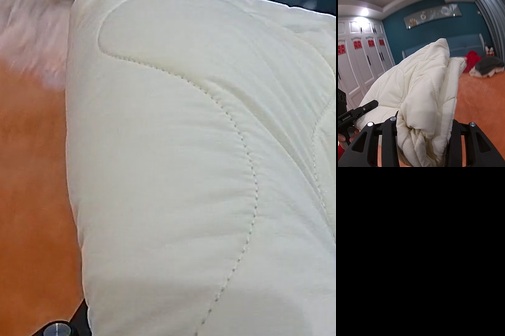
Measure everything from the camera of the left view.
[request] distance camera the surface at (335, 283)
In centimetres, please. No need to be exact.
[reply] about 8 cm
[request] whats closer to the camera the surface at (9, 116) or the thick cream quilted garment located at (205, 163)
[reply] the thick cream quilted garment located at (205, 163)
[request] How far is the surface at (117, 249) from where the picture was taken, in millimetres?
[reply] about 85 mm
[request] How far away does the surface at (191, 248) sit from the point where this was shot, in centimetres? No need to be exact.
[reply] about 8 cm
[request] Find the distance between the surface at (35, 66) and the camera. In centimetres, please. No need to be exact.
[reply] about 112 cm
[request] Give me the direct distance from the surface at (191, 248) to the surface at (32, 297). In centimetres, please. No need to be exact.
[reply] about 46 cm
